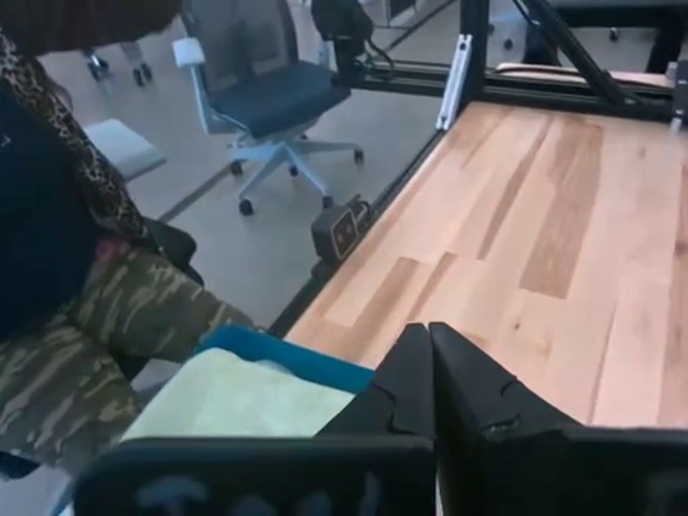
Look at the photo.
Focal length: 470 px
Q1. Is the light green towel @ [238, 399] further back in the scene than pixel [327, 320]? Answer in JSON.
A1. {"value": false}

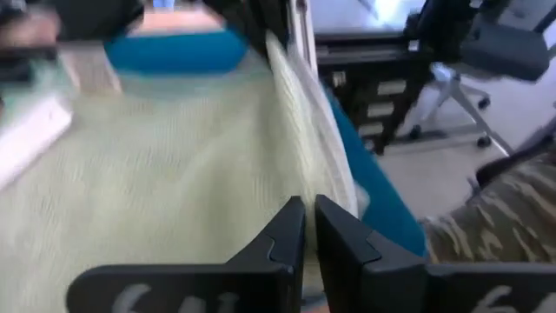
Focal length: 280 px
Q2. Is pixel [351, 34] further back in the scene than the teal tray @ [178, 53]? Answer in JSON.
A2. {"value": true}

